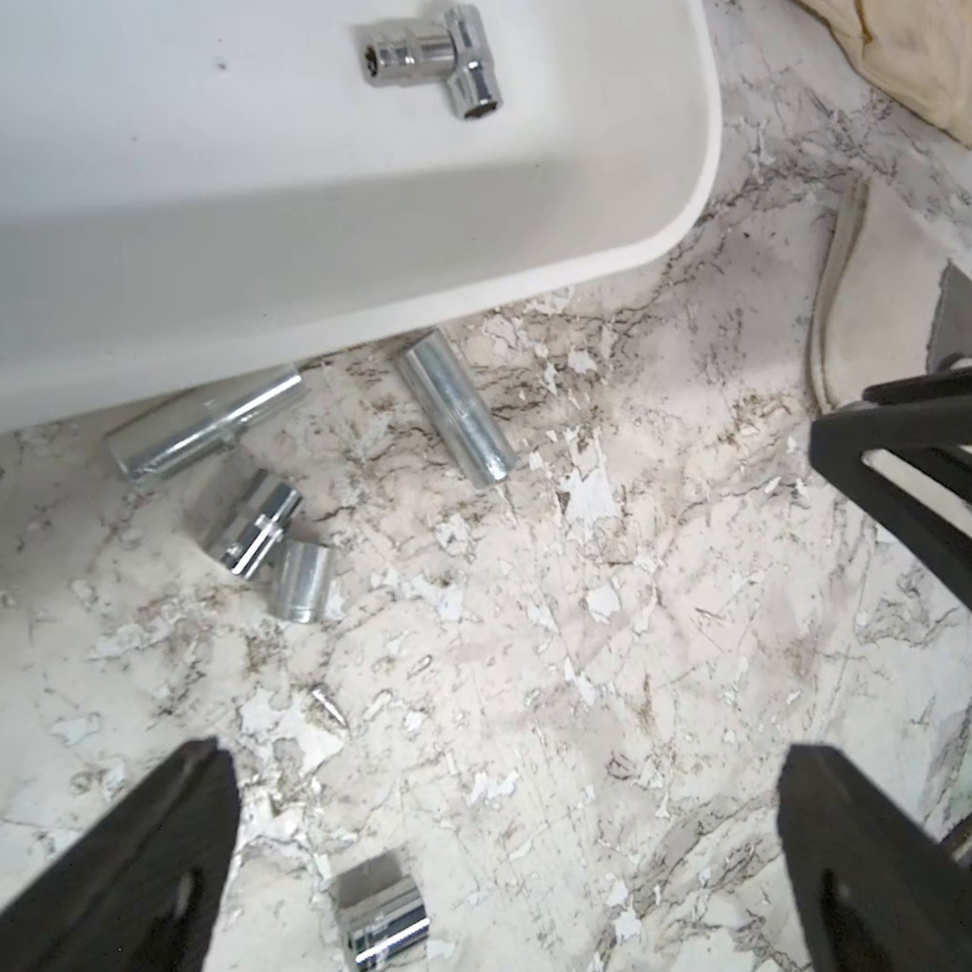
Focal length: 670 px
gripper lateral delta to the white storage box near (165, 287): left by 8.9 cm
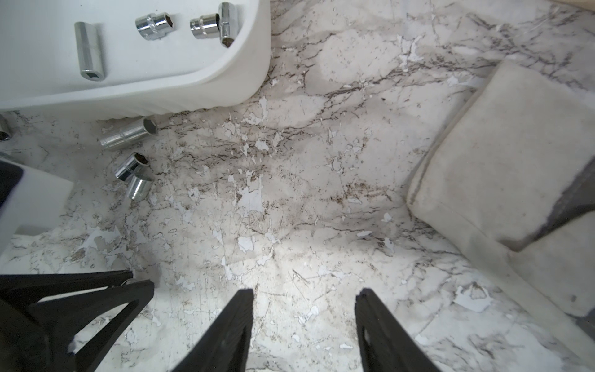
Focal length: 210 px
gripper lateral delta to the storage box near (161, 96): left by 9.5 cm
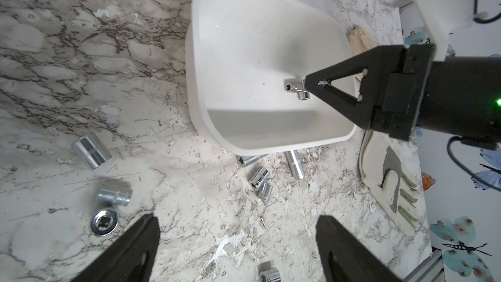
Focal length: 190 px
gripper lateral delta to the storage box near (194, 28): left by 3.5 cm
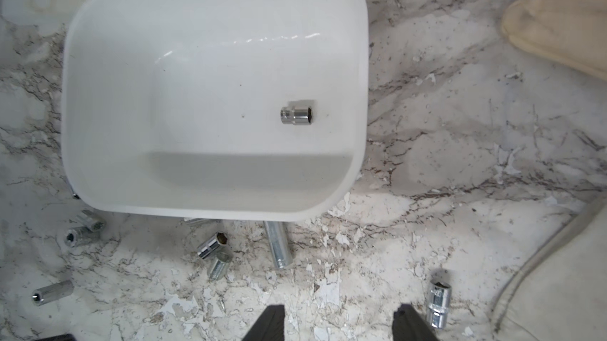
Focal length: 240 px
gripper lateral delta to the storage box near (99, 84): left by 20.8 cm
